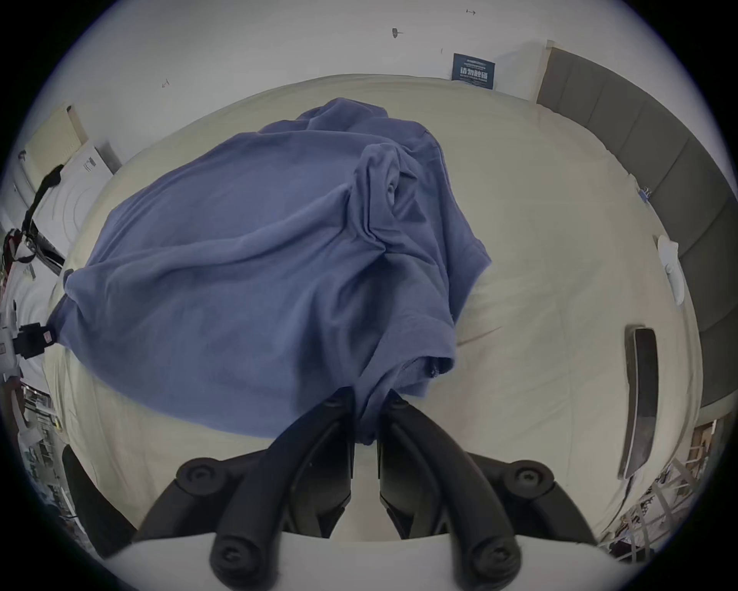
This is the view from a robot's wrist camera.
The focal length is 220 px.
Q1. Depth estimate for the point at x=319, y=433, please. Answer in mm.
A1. about 66 mm

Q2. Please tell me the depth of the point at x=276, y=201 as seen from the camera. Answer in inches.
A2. about 6.8 in

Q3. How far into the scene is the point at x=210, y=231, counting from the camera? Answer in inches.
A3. about 6.6 in

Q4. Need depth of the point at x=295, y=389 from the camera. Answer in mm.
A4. about 121 mm

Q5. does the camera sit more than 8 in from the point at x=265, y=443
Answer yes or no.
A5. no

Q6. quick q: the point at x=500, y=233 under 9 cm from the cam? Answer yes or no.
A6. no

